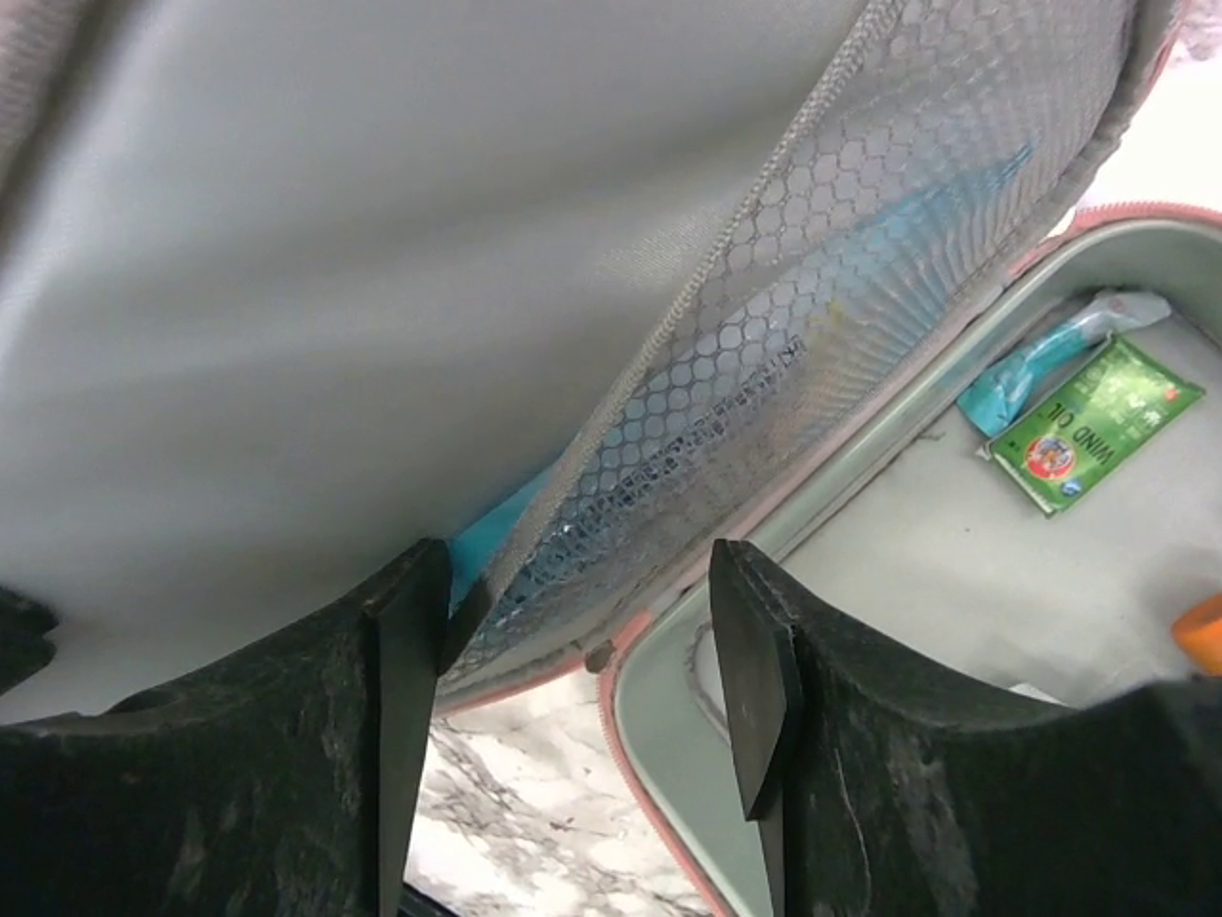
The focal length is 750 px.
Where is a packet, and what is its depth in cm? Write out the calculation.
Pixel: (1104, 411)
Edge pixels: (1063, 385), (1125, 458)
Size in the image = sqrt((1125 - 1063)^2 + (458 - 385)^2) = 96 px
Actual size ≈ 3.1 cm
Depth = focal length * actual size / size in the image = 750 * 3.1 / 96 = 24.2 cm
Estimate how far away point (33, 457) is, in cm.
7.7
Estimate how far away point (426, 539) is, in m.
0.135
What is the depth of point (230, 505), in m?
0.098
